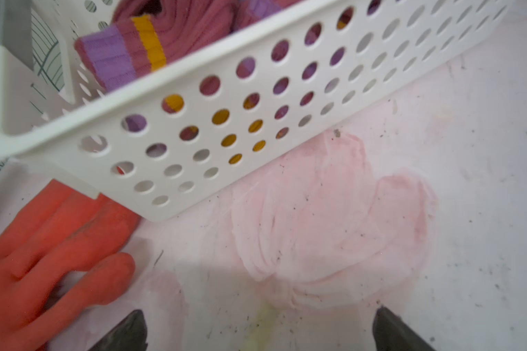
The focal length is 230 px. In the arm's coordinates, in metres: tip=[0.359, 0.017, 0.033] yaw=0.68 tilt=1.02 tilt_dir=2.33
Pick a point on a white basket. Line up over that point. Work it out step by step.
White basket: pixel (399, 42)
Going straight down, the gripper lands at: (265, 325)
Error right in the picture ~ 0.077 m
Error up in the picture ~ 0.115 m
Picture right, in the arm's axes = (cos(yaw), sin(yaw)) = (cos(0.68), sin(0.68)) = (0.778, 0.629)
Picture up, in the arm's axes = (-sin(yaw), cos(yaw)) = (-0.629, 0.778)
Move = error right * picture right + error up * picture up = 0.077 * (0.778, 0.629) + 0.115 * (-0.629, 0.778) = (-0.012, 0.138) m
Goal = tip + move = (0.359, 0.017) + (-0.012, 0.138) = (0.347, 0.155) m
Length of the move = sqrt((-0.012)**2 + 0.138**2) = 0.139 m
Lined up before moving (within 0.02 m)? 0.139 >= 0.02, so no
